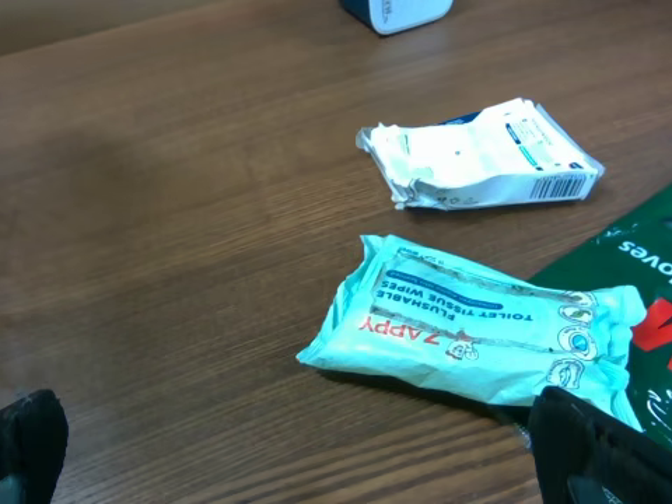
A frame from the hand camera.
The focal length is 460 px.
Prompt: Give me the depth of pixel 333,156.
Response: 31.3 centimetres

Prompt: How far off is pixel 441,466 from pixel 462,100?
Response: 26.3 centimetres

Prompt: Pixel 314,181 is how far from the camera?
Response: 29.8 centimetres

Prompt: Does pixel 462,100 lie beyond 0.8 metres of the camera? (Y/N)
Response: N

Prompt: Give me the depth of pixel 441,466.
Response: 18.3 centimetres

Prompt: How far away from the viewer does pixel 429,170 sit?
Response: 26.1 centimetres

